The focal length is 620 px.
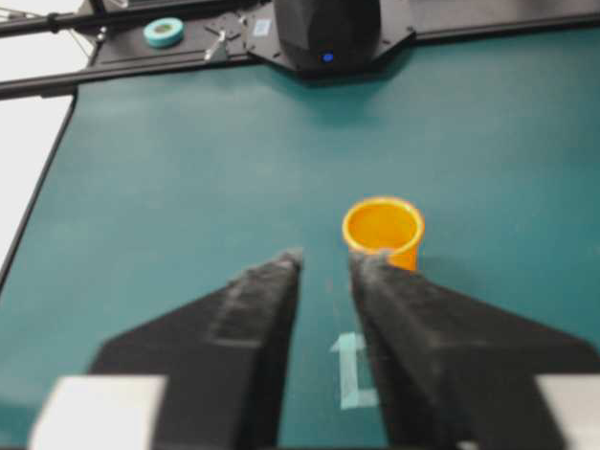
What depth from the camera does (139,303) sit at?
0.416m

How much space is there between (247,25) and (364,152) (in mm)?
218

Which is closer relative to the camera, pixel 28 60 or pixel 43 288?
pixel 43 288

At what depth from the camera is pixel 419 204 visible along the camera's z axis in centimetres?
45.1

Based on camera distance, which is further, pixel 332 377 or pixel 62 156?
pixel 62 156

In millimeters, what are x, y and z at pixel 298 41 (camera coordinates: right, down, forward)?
(-2, -165, 562)

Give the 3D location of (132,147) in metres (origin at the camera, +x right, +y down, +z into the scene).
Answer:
(-0.143, -0.066, 0.531)

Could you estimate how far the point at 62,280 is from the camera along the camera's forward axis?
0.438 meters

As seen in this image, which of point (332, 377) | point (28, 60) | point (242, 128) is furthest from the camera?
point (28, 60)

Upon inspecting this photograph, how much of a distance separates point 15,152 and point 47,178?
0.057m

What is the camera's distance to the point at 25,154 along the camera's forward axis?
0.543m

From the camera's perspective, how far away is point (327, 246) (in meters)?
0.432

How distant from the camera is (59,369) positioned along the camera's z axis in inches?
15.26

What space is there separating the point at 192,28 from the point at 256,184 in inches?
10.11

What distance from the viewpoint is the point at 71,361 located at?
39.1 centimetres

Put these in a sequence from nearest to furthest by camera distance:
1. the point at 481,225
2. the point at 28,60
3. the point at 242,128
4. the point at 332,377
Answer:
the point at 332,377 < the point at 481,225 < the point at 242,128 < the point at 28,60

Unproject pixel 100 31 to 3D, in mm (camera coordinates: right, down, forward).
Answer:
(-218, -212, 681)

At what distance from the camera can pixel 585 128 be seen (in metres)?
0.487

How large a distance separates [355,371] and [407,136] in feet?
0.711

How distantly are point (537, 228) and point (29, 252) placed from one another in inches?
14.36

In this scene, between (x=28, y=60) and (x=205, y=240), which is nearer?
(x=205, y=240)

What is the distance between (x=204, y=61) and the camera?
0.600 metres

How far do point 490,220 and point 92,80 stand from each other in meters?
0.404
